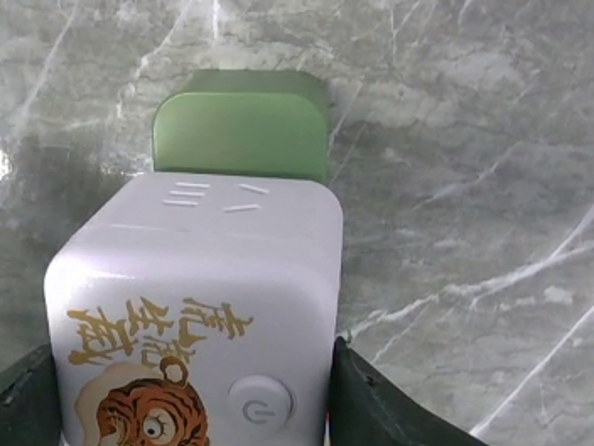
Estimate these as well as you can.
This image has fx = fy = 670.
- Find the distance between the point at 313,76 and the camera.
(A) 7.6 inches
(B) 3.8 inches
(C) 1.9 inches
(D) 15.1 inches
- A
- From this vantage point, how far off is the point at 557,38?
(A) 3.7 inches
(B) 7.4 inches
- B
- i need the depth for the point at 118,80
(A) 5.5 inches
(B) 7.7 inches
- B
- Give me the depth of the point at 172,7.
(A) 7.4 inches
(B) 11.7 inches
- A
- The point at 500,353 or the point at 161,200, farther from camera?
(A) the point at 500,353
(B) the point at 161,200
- A
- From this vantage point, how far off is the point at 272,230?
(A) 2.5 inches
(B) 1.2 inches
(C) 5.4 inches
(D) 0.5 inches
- C
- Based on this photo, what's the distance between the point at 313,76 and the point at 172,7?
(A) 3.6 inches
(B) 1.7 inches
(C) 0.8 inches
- B
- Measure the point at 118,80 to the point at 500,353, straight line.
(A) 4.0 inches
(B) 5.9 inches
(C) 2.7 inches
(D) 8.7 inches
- B
